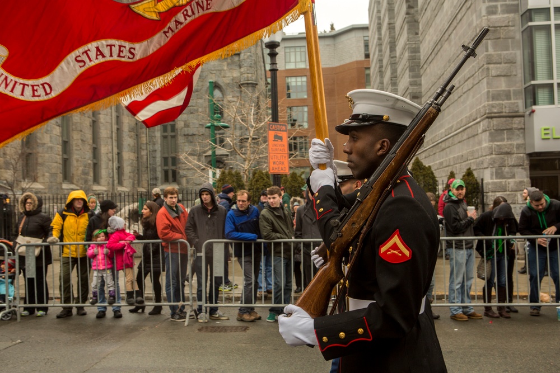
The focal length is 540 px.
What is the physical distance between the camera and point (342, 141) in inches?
2421

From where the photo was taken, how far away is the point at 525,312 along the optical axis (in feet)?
26.3

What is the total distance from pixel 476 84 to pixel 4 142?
1258 centimetres

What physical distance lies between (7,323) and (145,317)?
1942 mm

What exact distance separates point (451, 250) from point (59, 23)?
238 inches

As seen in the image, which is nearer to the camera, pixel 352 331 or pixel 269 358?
pixel 352 331

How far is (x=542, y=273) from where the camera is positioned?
7988 mm

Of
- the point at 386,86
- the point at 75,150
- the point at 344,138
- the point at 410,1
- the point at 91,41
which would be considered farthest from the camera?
the point at 344,138

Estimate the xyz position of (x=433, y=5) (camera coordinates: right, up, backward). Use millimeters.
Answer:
(5545, 6545, -19375)

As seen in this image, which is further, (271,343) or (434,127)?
(434,127)

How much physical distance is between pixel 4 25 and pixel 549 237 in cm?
720

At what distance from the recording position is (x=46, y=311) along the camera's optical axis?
834 centimetres

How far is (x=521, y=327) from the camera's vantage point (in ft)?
23.3

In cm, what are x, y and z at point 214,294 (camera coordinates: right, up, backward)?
(-97, -159, -791)

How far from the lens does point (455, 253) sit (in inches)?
309

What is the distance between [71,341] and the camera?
670 cm

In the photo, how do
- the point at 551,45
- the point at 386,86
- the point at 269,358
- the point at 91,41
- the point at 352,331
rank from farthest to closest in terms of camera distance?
1. the point at 386,86
2. the point at 551,45
3. the point at 269,358
4. the point at 91,41
5. the point at 352,331

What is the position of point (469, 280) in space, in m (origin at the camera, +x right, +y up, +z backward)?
(2.77, -1.38, -7.86)

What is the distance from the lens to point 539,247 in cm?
802

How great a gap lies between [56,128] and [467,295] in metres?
14.9

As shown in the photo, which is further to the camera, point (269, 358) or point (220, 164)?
point (220, 164)

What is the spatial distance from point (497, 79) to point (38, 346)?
11.6 meters

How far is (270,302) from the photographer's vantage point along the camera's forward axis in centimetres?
880
